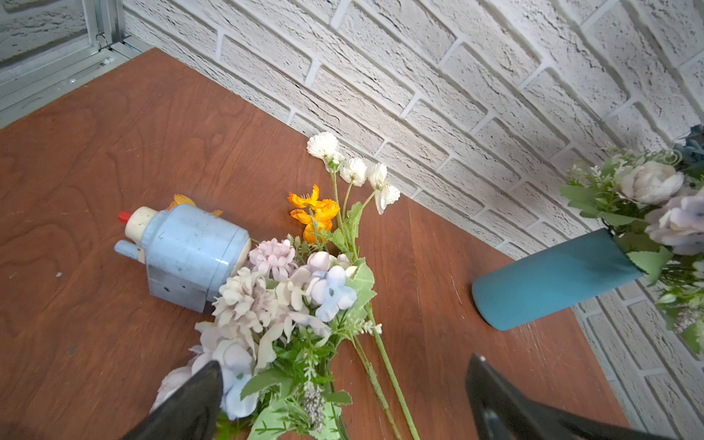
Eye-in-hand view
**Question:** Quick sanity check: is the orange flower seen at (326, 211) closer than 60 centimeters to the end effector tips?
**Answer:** yes

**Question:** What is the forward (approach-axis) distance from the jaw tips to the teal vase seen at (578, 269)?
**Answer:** 9.0 inches

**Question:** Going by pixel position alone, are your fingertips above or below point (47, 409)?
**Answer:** above

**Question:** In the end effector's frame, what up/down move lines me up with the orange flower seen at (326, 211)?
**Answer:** down 1.9 inches

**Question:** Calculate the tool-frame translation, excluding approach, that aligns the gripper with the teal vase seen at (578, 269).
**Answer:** right 13.4 inches / down 4.7 inches

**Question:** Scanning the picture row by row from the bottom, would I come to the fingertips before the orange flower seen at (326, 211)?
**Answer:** yes

